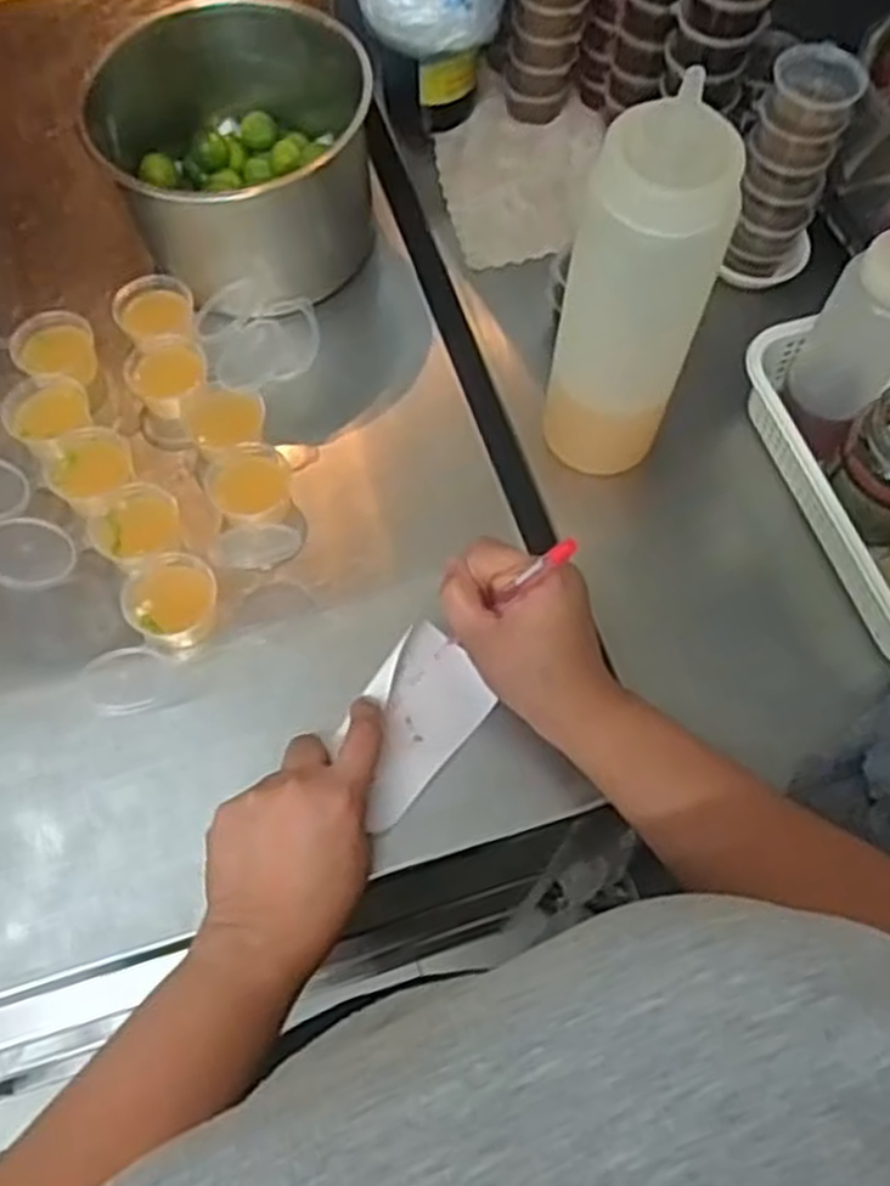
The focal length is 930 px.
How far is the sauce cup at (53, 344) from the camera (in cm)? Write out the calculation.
Opposite edges: (8, 348), (96, 348)
True size ≈ 5.8 cm
Size in the image = 96 − 8 = 88 px
Depth = focal length × true size ÷ size in the image = 930 × 5.8 ÷ 88 = 61.3 cm
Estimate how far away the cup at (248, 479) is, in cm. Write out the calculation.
Opposite edges: (204, 483), (292, 483)
True size ≈ 5.3 cm
Size in the image = 292 − 204 = 88 px
Depth = focal length × true size ÷ size in the image = 930 × 5.3 ÷ 88 = 56.0 cm
